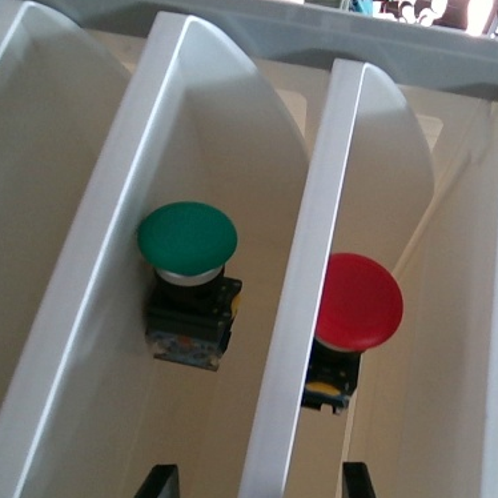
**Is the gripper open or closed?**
It is open.

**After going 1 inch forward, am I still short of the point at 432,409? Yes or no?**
yes

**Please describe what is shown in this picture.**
The picture shows a pale container with dividers, holding two push buttons with round caps, one green and one red, in separate compartments, with two dark gripper tips at the bottom edge.

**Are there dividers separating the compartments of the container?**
Yes, upright dividers separate the compartments.

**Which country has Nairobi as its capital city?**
Kenya

